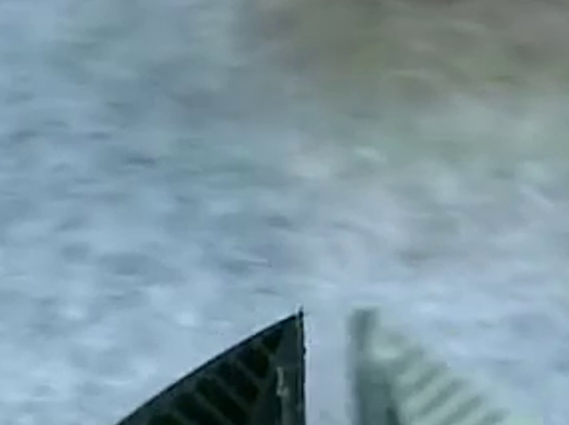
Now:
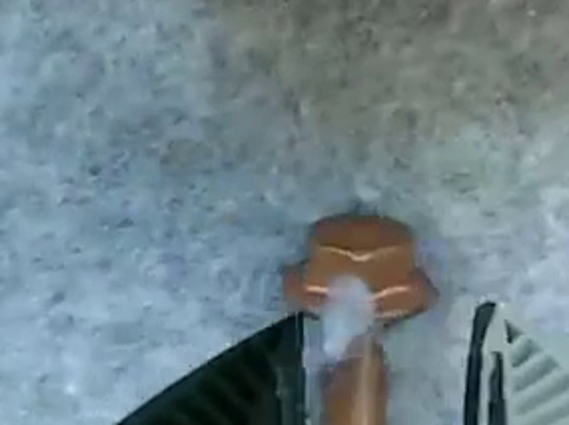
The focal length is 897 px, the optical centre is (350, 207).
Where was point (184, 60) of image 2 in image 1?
[217, 15]
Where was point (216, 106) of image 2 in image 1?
[239, 57]
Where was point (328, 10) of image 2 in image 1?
out of view
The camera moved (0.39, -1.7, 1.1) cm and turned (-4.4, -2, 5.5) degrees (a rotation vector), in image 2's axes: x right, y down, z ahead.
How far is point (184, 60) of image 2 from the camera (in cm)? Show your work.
Same point in image 1: (217, 15)
Lens distortion: small
Corrected for the turn = (217, 15) rotated by (4.4, 2, -5.5) degrees = (225, -45)
Disparity in y = -45 − 60 = -105 px
Pixels from centre = -45 − 207 = -252 px
Depth = (focal length × move down − pixels from centre × move ahead) / disparity = (897 × (-1.7) − (-252) × 1.1) / (-105) = (-1524.9 − (-277.2)) / (-105) = -1247.7 / (-105) = 11.9 cm
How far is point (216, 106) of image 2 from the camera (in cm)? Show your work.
Same point in image 1: (239, 57)
Lens distortion: small
Corrected for the turn = (239, 57) rotated by (4.4, 2, -5.5) degrees = (252, -4)
Disparity in y = -4 − 106 = -110 px
Pixels from centre = -4 − 207 = -211 px
Depth = (focal length × move down − pixels from centre × move ahead) / disparity = (897 × (-1.7) − (-211) × 1.1) / (-110) = (-1524.9 − (-232.1)) / (-110) = -1292.8 / (-110) = 11.8 cm
